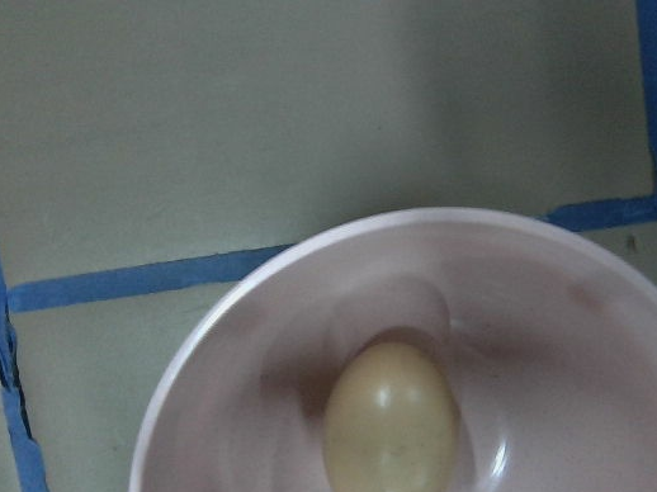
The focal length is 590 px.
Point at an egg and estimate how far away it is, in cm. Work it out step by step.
Position in the image: (393, 412)
Endpoints: (324, 436), (457, 436)
Span in pixels = 457 - 324 = 133 px
Actual span ≈ 4.0 cm
Depth = focal length · actual span / span in pixels = 590 · 4.0 / 133 = 17.7 cm
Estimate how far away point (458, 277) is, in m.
0.174
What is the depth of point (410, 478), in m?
0.171
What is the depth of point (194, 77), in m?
0.194
